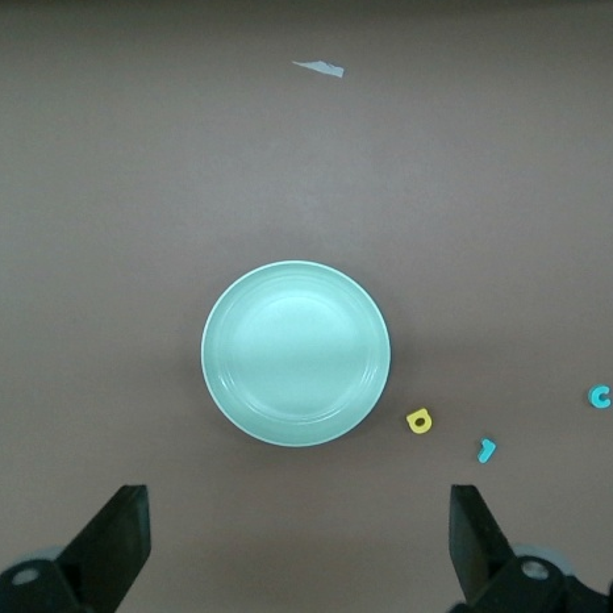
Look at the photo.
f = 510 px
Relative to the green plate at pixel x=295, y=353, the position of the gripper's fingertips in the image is lower.
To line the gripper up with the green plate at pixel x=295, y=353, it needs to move 3.1 cm to the left.
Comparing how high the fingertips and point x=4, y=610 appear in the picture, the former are higher.
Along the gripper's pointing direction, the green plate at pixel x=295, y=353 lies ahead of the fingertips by 39.0 cm.
